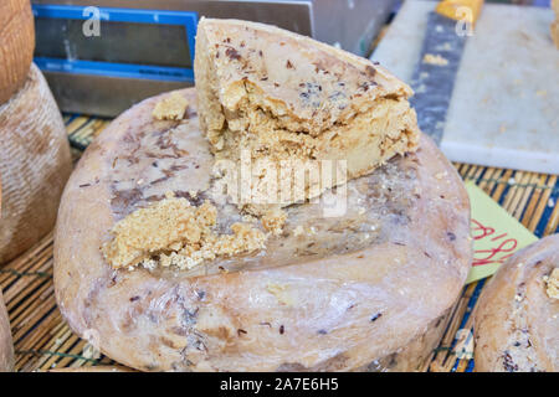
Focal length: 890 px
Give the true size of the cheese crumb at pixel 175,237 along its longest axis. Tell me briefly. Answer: Approximately 3.3in.
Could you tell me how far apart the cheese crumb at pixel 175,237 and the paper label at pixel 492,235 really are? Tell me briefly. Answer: 9.2in
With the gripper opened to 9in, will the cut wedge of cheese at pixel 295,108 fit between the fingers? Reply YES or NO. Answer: YES.
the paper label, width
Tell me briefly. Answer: Roughly 2.3in.
